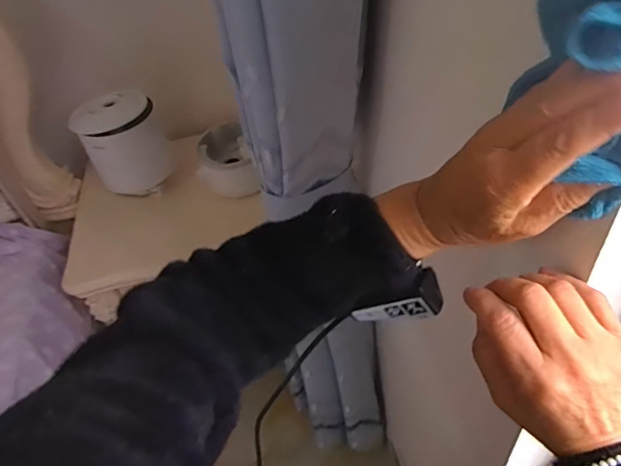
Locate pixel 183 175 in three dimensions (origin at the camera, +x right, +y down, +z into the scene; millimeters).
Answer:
(-338, -156, 1283)

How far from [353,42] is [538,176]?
35.3 cm

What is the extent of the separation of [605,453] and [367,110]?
518mm

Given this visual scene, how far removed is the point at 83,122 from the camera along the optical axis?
1.086m

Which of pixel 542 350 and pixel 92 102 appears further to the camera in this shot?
pixel 92 102

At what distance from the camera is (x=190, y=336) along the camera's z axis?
29.7cm

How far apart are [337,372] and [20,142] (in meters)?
0.990

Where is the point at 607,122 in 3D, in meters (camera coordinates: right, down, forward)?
(0.131, -0.049, 0.204)

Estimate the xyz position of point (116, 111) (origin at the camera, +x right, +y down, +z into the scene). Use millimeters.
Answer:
(-452, -285, 1112)

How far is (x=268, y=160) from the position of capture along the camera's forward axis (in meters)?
0.687

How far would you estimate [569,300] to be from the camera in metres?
0.281

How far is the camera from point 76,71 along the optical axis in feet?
3.663

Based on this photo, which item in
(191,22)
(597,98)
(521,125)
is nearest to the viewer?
(597,98)

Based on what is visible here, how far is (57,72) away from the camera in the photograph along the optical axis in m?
1.097

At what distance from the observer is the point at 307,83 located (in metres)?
0.540

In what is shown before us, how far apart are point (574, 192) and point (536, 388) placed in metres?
0.109

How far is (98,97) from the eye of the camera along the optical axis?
118.0 centimetres

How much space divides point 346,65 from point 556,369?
1.317 ft

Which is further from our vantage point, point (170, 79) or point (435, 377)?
point (435, 377)

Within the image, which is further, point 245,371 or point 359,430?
point 359,430

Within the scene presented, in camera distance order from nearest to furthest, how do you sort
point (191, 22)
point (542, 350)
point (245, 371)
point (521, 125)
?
1. point (521, 125)
2. point (542, 350)
3. point (245, 371)
4. point (191, 22)

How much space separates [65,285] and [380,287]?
41.68 inches

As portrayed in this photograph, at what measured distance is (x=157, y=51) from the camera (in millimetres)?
1139
